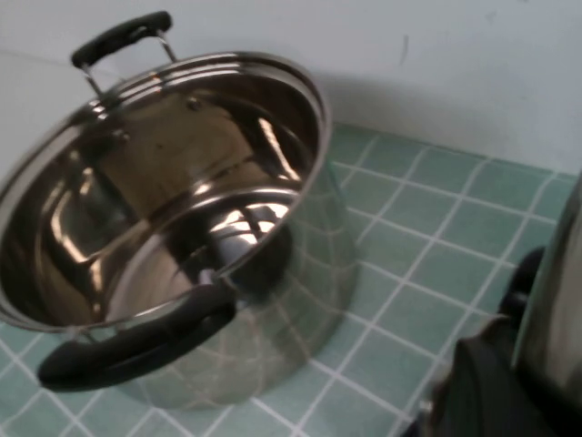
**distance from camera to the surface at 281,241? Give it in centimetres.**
It's about 26 centimeters away.

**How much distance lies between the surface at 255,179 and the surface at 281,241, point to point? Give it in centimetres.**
approx 19 centimeters

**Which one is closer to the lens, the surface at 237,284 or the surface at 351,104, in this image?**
Should be the surface at 237,284.

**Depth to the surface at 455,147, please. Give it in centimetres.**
The depth is 43 centimeters.

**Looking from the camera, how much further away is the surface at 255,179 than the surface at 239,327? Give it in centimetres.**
That's about 17 centimeters.

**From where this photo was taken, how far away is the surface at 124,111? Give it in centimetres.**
I'd estimate 41 centimeters.

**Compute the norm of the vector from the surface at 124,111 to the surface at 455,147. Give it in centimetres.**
Somewhere around 25 centimeters.

